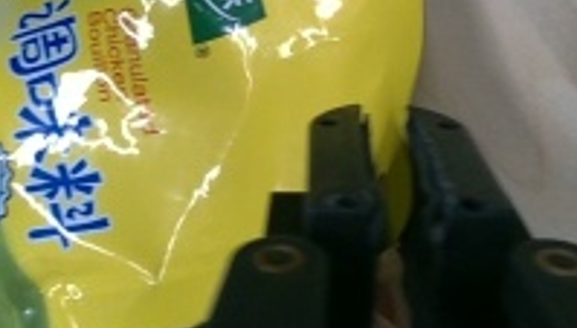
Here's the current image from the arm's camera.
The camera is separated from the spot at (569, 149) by 12 centimetres.
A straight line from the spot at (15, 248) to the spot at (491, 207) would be 11 centimetres long.
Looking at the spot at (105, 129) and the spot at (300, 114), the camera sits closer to the spot at (300, 114).
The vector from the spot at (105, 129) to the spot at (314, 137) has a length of 7 centimetres.
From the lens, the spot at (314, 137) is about 9 centimetres away.
